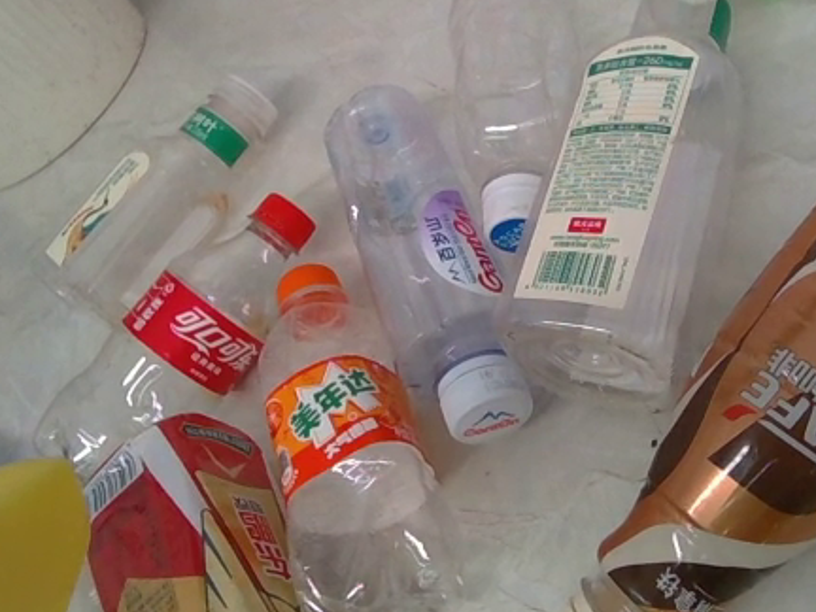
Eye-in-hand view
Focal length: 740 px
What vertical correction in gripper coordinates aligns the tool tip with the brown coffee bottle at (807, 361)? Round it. 5 centimeters down
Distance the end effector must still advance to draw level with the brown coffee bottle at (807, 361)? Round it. 9 centimeters
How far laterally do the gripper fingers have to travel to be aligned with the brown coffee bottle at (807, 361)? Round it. 10 centimeters right
